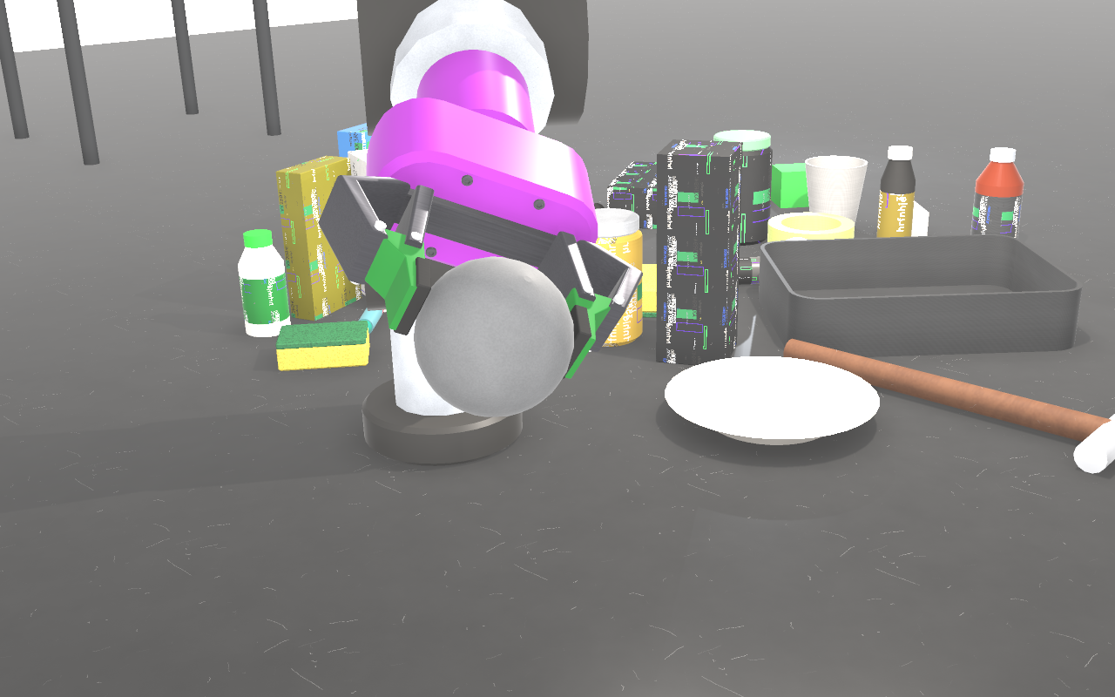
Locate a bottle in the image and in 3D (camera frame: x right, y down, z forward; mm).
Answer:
(998, 196), at (554, -191, 1511)

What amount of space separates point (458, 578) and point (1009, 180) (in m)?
0.986

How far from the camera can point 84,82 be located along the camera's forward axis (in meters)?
2.187

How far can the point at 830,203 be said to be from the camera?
1.648 meters

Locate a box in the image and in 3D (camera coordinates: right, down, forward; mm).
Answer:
(307, 241), at (-279, -119, 1341)

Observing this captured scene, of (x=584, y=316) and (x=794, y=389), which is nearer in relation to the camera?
(x=584, y=316)

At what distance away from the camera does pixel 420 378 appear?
40.19 inches

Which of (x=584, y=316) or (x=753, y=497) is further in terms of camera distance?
(x=753, y=497)

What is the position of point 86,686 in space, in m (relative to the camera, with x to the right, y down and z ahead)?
(-0.291, 0.209, 0.745)

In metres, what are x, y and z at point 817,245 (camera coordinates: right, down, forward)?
(0.304, -0.121, 1.407)

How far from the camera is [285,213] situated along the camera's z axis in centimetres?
134.2

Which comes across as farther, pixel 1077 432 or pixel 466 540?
pixel 1077 432

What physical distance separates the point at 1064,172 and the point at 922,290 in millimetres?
722

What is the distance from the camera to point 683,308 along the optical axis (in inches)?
47.27

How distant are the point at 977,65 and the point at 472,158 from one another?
293.2 centimetres

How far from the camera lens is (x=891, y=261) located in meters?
1.416

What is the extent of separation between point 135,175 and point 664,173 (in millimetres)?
1305

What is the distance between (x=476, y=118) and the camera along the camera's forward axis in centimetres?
54.0

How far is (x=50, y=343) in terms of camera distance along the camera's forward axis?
52.29 inches
